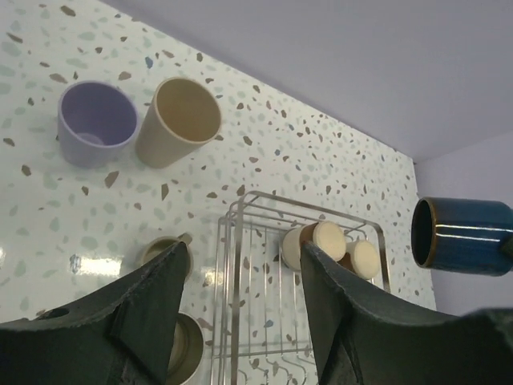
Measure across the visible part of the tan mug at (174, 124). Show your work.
Physical size ≈ 8.0 cm
Edge pixels: (147, 113), (211, 140)
Apparent size = √((211 − 147)² + (140 − 113)²) = 69 px
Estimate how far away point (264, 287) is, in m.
0.518
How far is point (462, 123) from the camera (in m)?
0.791
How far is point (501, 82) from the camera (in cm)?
65.0
